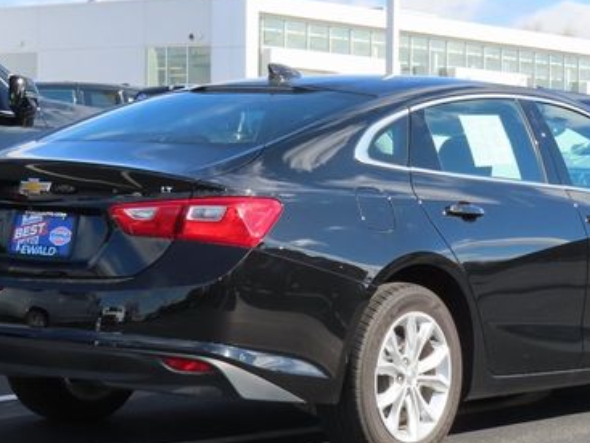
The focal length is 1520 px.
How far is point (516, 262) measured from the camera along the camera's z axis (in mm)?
6436

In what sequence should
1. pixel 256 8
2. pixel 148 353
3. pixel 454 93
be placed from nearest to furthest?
pixel 148 353
pixel 454 93
pixel 256 8

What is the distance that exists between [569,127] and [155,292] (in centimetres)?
254

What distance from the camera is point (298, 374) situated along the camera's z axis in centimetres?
560

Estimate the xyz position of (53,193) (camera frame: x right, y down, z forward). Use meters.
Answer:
(-0.91, -0.11, 5.77)

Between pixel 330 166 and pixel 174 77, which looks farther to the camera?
pixel 174 77

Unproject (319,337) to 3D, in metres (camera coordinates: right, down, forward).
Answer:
(0.09, 0.43, 5.66)

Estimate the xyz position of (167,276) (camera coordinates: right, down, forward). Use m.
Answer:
(-0.46, 0.20, 5.50)

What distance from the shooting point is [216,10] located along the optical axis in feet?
233

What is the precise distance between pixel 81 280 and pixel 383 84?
174 centimetres

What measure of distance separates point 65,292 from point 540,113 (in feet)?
8.27

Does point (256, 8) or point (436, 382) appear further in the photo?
point (256, 8)

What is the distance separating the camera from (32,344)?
566cm

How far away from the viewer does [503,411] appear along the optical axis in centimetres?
750

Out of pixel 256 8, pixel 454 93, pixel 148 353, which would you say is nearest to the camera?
pixel 148 353

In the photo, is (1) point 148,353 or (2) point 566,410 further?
(2) point 566,410

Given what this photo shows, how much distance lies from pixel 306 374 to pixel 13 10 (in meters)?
75.5

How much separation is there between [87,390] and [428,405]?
5.57 feet

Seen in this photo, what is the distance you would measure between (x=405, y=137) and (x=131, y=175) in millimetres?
1290

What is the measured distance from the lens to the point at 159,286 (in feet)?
18.0

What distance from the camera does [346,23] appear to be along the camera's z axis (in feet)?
251

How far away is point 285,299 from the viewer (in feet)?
18.3

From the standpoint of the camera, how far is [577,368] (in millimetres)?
6822
